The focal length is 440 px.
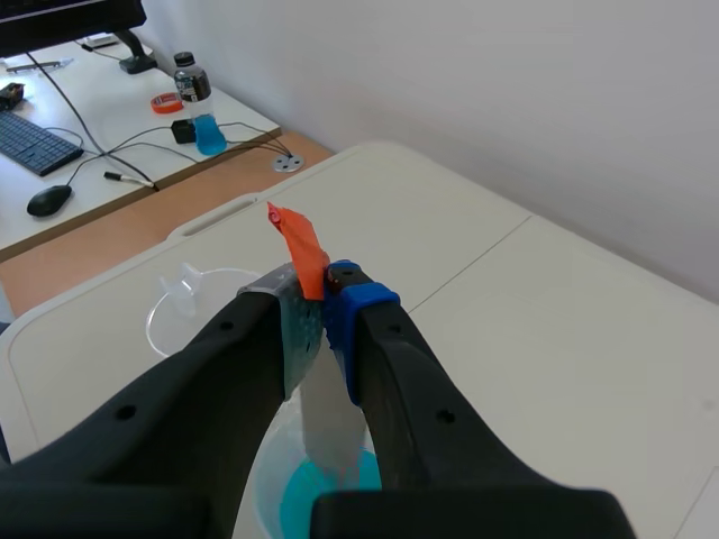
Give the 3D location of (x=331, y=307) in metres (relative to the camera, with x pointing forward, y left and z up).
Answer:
(0.116, 0.009, -0.010)

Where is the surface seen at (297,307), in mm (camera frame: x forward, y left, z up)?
(114, 18, -10)

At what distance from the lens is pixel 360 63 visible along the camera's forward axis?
819 millimetres

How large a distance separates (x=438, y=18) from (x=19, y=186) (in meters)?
0.98

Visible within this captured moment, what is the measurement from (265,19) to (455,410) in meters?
1.09

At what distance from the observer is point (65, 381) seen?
1.282 feet

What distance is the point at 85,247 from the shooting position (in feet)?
2.79

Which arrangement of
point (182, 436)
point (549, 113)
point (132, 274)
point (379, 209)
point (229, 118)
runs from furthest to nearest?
point (229, 118)
point (549, 113)
point (379, 209)
point (132, 274)
point (182, 436)

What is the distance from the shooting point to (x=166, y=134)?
44.36 inches

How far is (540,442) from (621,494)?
0.06 metres

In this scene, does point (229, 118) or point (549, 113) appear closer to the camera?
point (549, 113)

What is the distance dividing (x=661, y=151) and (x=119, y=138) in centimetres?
117.1

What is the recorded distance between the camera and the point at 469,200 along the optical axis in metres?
0.54

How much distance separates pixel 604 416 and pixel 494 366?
91mm

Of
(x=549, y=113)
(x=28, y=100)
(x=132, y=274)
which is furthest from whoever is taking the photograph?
(x=28, y=100)

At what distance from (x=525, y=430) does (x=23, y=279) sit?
888 mm

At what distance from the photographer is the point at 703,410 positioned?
1.127 ft

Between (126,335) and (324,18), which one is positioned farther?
(324,18)

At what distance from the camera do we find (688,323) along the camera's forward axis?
15.72 inches

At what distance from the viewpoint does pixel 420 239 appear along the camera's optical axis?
0.50 meters

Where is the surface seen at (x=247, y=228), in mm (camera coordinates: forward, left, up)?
(526, 141, 46)

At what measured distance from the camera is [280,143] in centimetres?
109.2

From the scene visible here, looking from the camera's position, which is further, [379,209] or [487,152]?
[487,152]
